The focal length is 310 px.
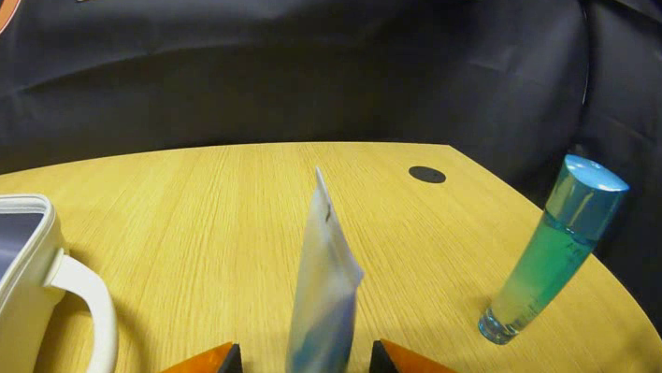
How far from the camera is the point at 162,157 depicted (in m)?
0.421

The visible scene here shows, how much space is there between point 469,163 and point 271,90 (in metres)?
0.364

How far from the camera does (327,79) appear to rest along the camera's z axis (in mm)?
469

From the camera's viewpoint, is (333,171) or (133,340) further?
(333,171)

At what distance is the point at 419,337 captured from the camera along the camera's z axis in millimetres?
166

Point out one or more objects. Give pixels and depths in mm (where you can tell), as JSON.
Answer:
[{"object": "green bottle", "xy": [552, 257], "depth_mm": 124}, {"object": "upright tube", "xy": [323, 304]}]

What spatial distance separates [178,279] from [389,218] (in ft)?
0.687

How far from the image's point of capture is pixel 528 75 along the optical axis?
53.4 centimetres

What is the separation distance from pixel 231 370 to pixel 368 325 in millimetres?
98

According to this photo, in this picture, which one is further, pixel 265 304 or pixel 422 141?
pixel 422 141

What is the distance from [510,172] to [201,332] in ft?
2.510

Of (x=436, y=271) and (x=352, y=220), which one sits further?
(x=352, y=220)

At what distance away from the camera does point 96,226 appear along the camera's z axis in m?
0.242

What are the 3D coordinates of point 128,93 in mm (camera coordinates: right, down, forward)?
(-318, -184, 383)

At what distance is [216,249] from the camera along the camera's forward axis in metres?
0.234

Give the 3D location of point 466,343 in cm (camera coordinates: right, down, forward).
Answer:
(9.4, 11.6, 16.1)

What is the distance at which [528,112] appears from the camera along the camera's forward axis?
0.590 meters

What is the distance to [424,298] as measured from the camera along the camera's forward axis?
0.657 ft
